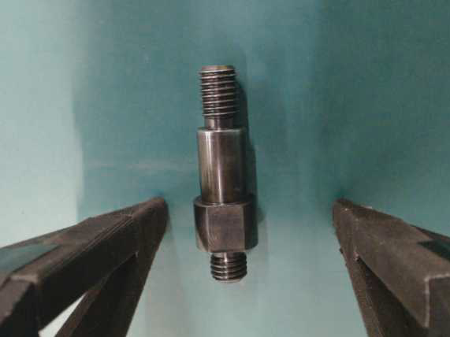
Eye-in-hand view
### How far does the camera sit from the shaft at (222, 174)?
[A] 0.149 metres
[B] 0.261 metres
A

